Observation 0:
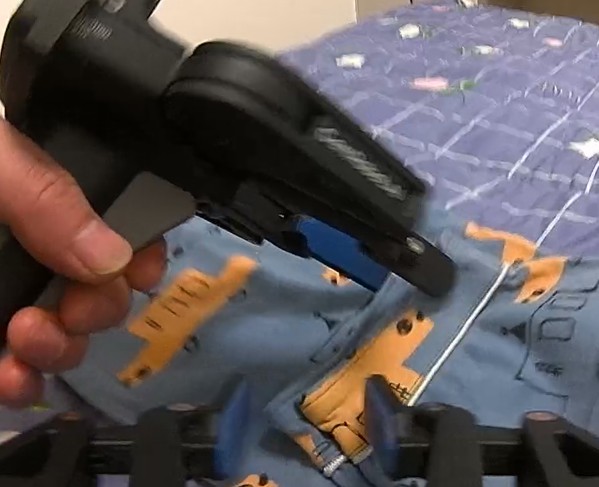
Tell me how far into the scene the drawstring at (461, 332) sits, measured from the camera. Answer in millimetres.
210 mm
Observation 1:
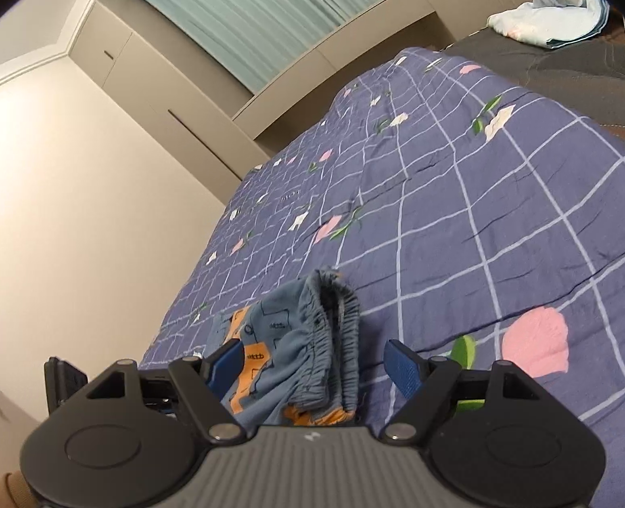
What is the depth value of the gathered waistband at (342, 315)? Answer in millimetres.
188 mm
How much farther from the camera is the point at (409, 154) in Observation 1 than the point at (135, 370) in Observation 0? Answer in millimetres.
133 mm
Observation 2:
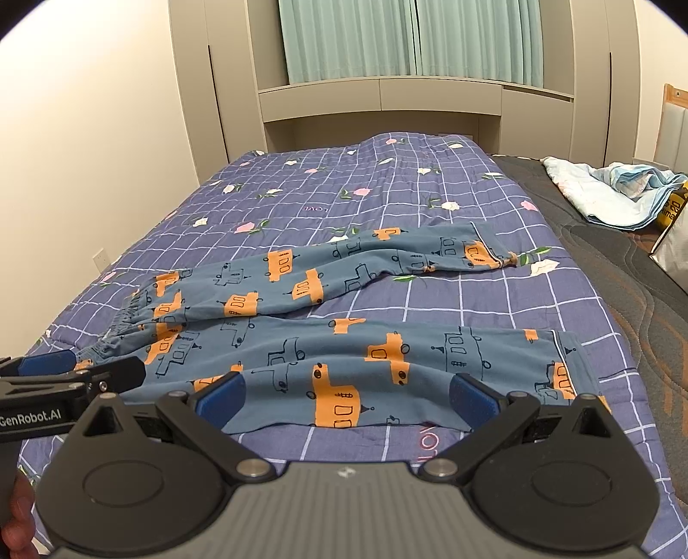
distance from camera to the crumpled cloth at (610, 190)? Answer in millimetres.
724 mm
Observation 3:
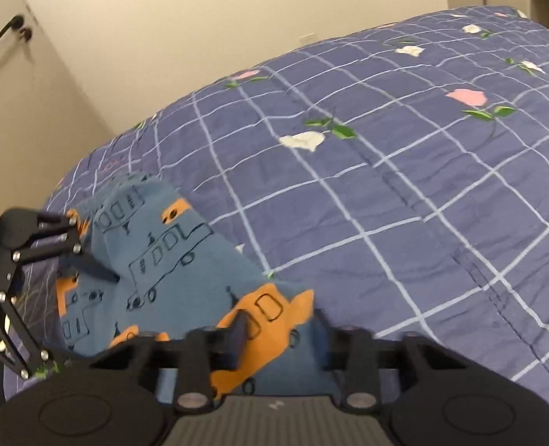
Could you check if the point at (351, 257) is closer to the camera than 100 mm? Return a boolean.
False
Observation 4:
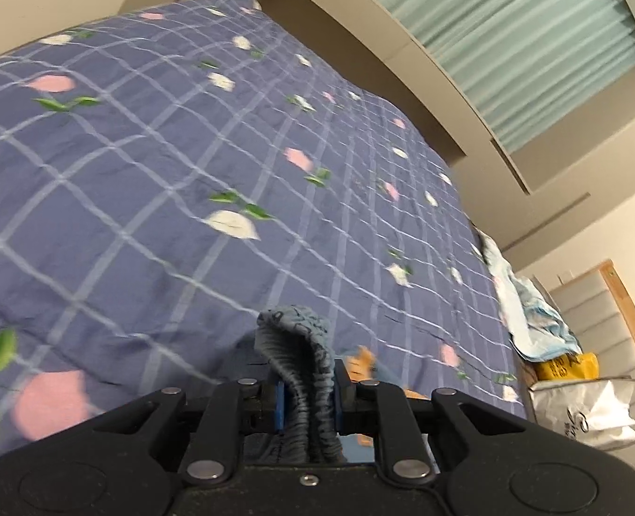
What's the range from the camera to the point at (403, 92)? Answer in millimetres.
1654 mm
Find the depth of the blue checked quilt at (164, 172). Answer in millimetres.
292 mm
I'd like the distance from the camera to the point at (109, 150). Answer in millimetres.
251 mm
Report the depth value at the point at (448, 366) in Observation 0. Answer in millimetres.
199 mm
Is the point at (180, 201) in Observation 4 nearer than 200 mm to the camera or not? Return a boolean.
False
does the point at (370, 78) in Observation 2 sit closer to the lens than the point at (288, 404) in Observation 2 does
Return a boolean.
False
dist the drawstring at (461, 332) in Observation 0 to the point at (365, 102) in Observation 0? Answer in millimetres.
370 mm
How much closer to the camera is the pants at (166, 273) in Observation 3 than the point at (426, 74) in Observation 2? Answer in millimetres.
1466 mm
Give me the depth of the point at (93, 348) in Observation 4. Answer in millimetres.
173 mm
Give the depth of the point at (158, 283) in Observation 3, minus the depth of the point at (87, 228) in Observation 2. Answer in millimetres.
-879 mm
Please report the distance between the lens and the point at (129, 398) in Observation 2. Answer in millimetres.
302 mm
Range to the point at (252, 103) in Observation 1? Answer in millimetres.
1646 mm
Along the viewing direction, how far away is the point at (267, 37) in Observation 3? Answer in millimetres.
1083 mm
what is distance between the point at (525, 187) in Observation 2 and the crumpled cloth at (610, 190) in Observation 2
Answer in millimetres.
322 mm
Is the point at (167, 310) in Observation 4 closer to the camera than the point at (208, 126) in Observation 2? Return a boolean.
True
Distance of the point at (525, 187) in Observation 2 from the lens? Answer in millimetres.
839 mm
